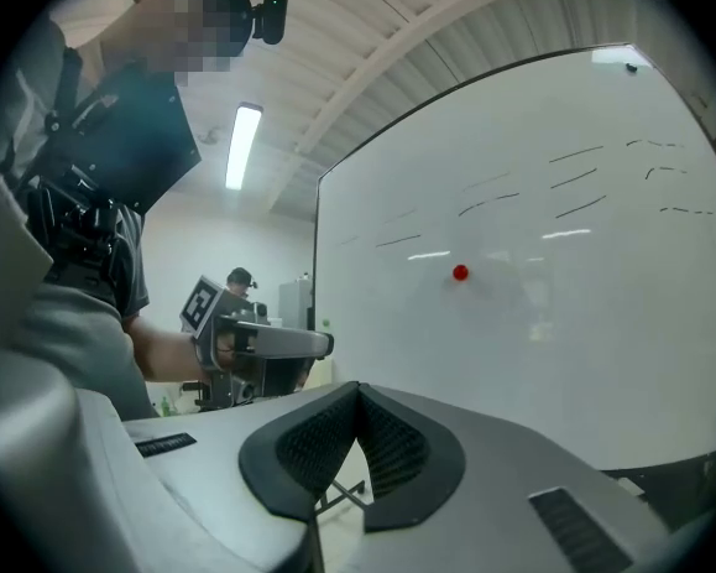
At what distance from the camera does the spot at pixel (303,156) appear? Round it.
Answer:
Looks like 7 ft.
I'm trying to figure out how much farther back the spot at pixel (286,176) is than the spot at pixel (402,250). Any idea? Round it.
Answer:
6 ft, approximately.
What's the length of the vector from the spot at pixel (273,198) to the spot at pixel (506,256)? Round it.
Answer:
It comes to 11 ft.
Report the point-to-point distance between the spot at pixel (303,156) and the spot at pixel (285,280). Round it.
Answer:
About 7 ft apart.
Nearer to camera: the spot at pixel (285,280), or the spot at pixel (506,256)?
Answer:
The spot at pixel (506,256) is the nearer one.
